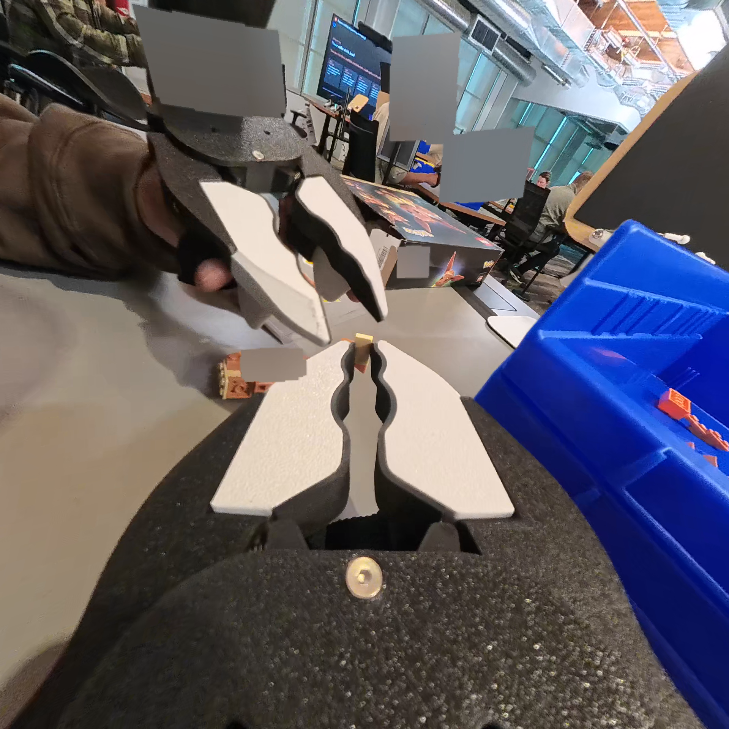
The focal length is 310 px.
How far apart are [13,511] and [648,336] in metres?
0.365

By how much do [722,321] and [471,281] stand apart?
1.089 ft

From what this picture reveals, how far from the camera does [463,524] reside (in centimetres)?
6.2

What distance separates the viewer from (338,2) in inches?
192.73

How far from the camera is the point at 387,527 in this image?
0.595 feet

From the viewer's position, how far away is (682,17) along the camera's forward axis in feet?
9.069

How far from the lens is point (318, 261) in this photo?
0.651 ft

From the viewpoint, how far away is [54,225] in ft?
0.671

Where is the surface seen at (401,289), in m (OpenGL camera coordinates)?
(0.056, 0.111, -0.457)

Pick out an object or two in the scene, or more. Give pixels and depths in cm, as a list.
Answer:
- blue bin [615, 394]: 11.9 cm

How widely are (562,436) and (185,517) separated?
0.140 metres

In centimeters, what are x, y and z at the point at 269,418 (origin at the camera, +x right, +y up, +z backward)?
(-2.7, -1.5, -8.6)

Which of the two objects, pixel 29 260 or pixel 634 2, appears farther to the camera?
pixel 634 2

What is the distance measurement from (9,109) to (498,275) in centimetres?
442.5

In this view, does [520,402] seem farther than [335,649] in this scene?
Yes

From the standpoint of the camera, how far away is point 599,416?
4.74 inches

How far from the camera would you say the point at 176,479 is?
69mm

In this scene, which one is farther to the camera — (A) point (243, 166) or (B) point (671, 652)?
(A) point (243, 166)
